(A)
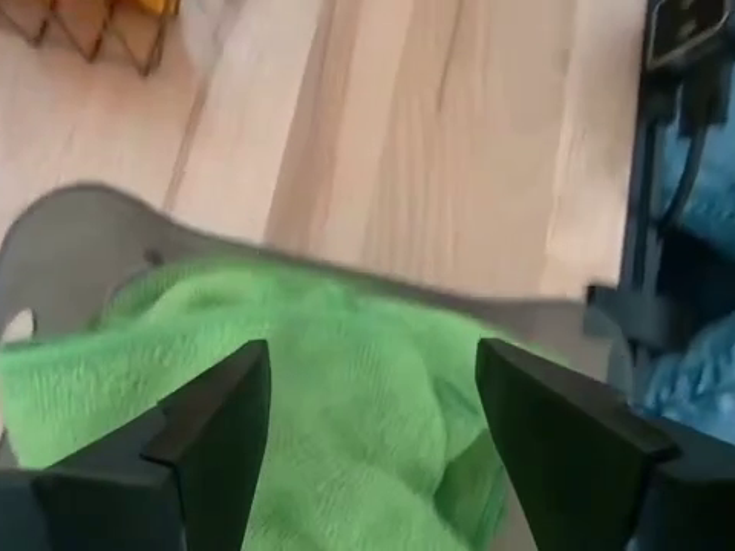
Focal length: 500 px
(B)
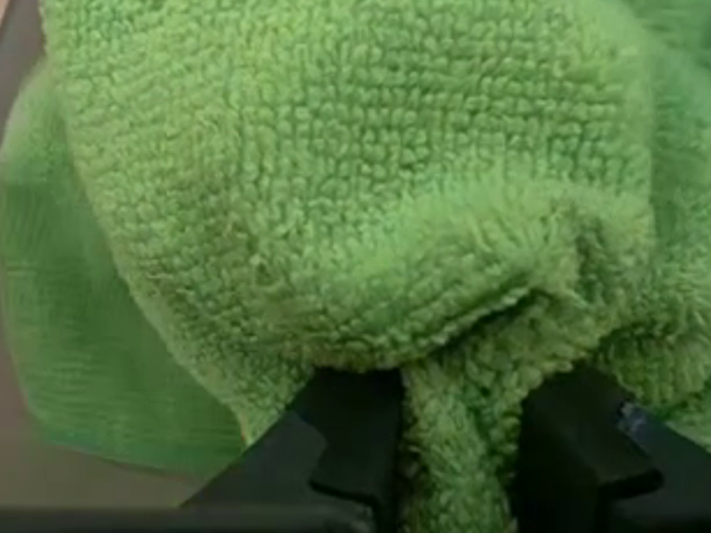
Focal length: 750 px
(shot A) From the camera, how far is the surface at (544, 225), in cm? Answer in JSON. {"result_cm": 27.2}
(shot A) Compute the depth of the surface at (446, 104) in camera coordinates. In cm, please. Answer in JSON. {"result_cm": 26.7}
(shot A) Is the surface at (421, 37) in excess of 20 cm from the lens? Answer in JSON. {"result": true}
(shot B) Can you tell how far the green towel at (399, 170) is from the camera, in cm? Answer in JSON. {"result_cm": 8.4}
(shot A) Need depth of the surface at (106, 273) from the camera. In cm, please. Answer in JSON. {"result_cm": 20.7}
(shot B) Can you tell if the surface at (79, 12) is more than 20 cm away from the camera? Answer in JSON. {"result": false}
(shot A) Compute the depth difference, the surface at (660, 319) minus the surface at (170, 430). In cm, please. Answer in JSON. {"result_cm": 21.0}
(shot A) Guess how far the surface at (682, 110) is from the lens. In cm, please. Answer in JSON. {"result_cm": 27.9}
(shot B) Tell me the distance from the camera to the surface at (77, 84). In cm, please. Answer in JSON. {"result_cm": 9.6}
